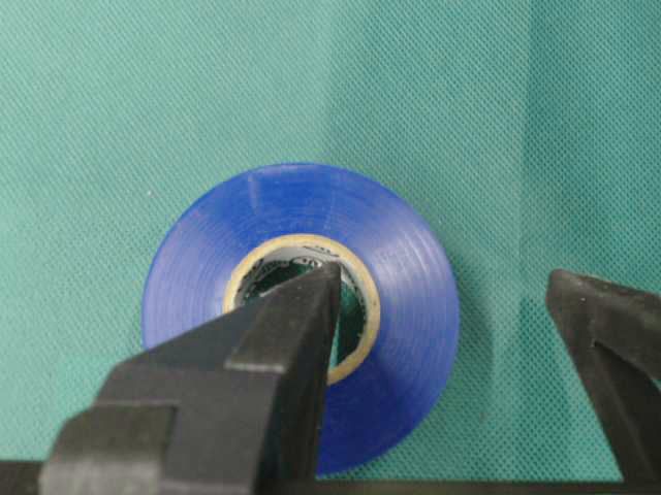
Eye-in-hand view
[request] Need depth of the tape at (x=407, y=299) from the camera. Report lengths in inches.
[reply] The camera is 5.9 inches from the tape at (x=407, y=299).
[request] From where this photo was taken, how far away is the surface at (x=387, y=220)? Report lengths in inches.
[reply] 6.0 inches, roughly.
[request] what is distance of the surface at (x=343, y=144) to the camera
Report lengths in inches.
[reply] It's roughly 7.1 inches from the lens.
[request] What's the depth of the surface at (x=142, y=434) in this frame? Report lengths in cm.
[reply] Approximately 7.3 centimetres.
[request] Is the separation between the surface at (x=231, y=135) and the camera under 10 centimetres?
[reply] No.
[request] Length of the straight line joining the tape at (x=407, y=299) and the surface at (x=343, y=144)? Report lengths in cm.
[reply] Around 5.3 centimetres.
